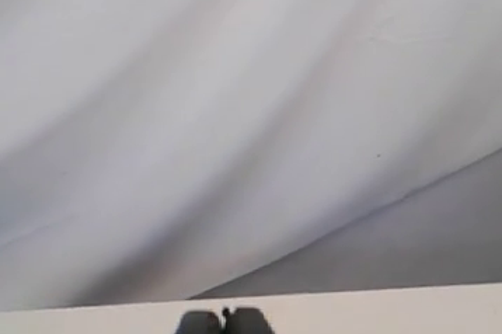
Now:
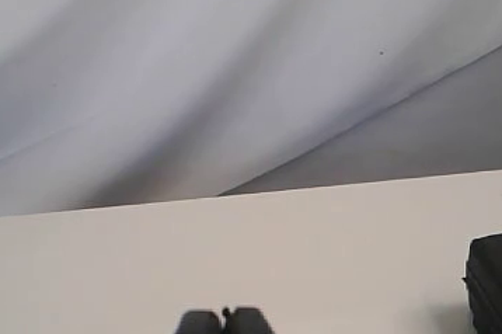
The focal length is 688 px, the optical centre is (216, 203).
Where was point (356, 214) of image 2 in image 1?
[353, 325]
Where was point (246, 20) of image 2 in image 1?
[248, 121]
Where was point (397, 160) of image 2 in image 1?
[393, 257]
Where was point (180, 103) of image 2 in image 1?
[182, 196]
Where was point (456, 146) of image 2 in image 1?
[450, 246]
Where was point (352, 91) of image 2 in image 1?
[350, 191]
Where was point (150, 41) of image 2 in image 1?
[156, 137]
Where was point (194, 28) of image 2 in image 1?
[198, 127]
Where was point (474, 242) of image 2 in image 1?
out of view
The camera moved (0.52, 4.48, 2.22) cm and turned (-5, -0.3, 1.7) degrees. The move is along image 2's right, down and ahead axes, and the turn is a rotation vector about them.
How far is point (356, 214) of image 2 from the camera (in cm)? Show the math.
Same point in image 1: (353, 325)
Lens distortion: small
Corrected for the turn = (353, 325) rotated by (5, 0.3, -1.7) degrees = (358, 260)
Disparity in y = 260 − 214 = 46 px
Pixels from centre = 260 − 203 = 57 px
Depth = (focal length × move down − pixels from centre × move ahead) / disparity = (688 × 4.48 − 57 × 2.22) / 46 = (3082.24 − 126.54) / 46 = 2955.7 / 46 = 64.3 cm
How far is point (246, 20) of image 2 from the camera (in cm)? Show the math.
Same point in image 1: (248, 121)
Lens distortion: small
Corrected for the turn = (248, 121) rotated by (5, 0.3, -1.7) degrees = (249, 58)
Disparity in y = 58 − 20 = 38 px
Pixels from centre = 58 − 203 = -145 px
Depth = (focal length × move down − pixels from centre × move ahead) / disparity = (688 × 4.48 − (-145) × 2.22) / 38 = (3082.24 − (-321.9)) / 38 = 3404.14 / 38 = 89.6 cm
